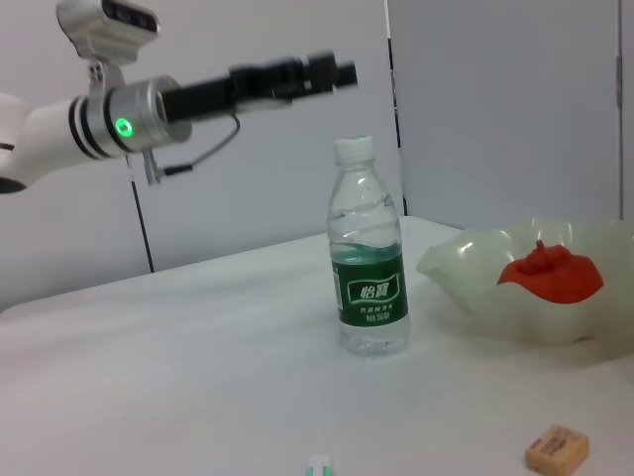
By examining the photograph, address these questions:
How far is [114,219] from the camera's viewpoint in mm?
826

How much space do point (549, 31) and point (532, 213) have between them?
0.204 metres

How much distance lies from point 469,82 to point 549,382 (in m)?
0.448

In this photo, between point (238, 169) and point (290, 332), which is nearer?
point (290, 332)

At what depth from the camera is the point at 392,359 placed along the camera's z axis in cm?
48.7

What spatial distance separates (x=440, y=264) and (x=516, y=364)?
14.0 cm

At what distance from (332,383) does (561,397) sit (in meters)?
0.162

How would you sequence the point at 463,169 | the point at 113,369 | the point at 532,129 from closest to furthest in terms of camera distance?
the point at 113,369 < the point at 532,129 < the point at 463,169

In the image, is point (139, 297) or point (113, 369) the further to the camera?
point (139, 297)

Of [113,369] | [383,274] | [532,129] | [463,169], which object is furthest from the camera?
[463,169]

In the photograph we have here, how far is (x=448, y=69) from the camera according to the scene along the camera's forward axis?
31.12 inches

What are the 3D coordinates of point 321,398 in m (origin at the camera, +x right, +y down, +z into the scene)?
(-0.002, 0.116, 0.441)

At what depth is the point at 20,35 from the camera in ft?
2.413

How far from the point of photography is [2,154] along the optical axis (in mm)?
531

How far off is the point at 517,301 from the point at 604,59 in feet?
0.918

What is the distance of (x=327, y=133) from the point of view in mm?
900

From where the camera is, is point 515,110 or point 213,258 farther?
point 213,258

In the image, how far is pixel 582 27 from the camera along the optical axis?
58.9cm

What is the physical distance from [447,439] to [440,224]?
54.1 centimetres

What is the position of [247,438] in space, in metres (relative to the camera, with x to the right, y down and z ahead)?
(-0.051, 0.133, 0.402)

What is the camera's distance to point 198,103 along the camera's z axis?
487mm

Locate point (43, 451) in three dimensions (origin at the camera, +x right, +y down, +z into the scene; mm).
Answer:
(-194, 147, 419)

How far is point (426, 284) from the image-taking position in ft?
2.130
